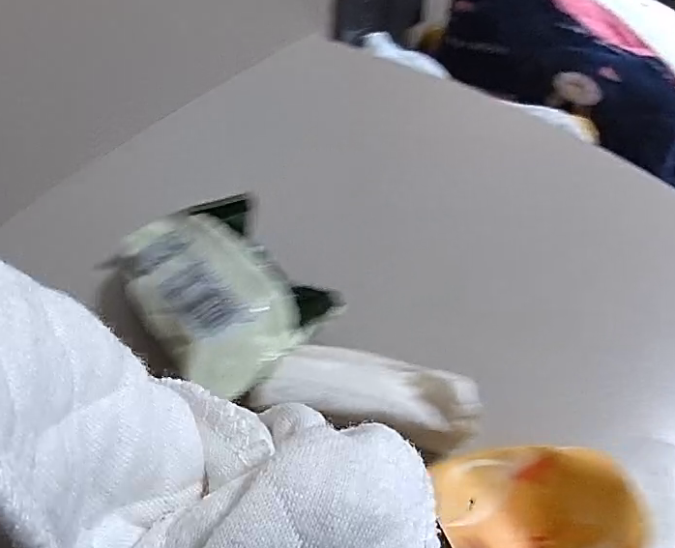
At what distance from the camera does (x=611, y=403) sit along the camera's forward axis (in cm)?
25.9

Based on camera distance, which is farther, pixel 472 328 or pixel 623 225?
pixel 623 225

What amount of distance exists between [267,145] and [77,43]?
133 mm

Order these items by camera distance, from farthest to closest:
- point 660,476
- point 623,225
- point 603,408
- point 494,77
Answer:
point 494,77 > point 623,225 > point 603,408 > point 660,476

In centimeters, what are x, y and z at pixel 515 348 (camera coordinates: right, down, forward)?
(8.6, 3.3, 27.6)

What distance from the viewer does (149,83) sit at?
365 mm

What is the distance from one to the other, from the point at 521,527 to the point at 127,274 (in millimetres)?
196

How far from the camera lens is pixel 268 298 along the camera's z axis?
0.798 feet

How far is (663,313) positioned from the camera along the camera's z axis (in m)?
0.305

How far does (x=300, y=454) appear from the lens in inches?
3.56

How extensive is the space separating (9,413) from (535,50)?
622 mm

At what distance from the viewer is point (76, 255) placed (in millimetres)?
294

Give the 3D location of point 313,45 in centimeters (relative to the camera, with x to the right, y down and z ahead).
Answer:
(-1.5, -19.4, 48.0)

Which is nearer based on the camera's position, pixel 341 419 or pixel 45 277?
pixel 341 419

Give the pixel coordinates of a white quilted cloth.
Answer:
(25, 423)

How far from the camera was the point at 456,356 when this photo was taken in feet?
0.881

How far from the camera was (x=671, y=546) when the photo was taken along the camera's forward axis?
21.1cm

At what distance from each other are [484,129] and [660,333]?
0.615 ft
